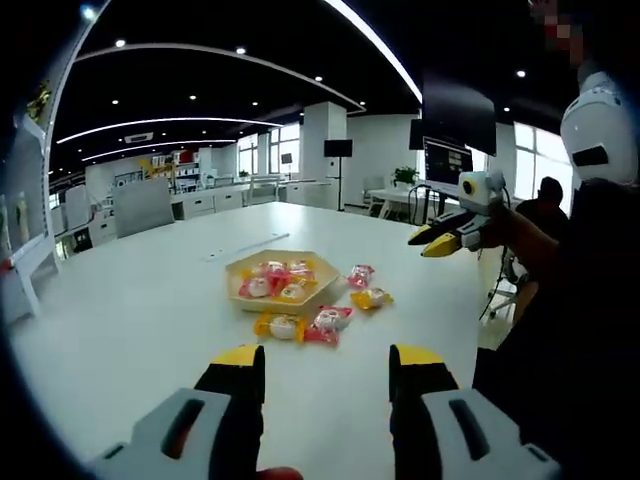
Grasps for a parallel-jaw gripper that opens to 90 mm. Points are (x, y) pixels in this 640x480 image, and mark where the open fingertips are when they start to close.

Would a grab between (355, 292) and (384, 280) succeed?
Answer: No

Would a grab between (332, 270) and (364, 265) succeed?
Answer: No

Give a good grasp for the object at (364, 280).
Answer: [[346, 275], [373, 281]]

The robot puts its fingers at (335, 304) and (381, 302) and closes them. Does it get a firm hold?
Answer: No

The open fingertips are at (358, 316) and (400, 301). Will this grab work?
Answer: No

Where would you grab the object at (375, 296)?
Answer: [[350, 308], [394, 295]]

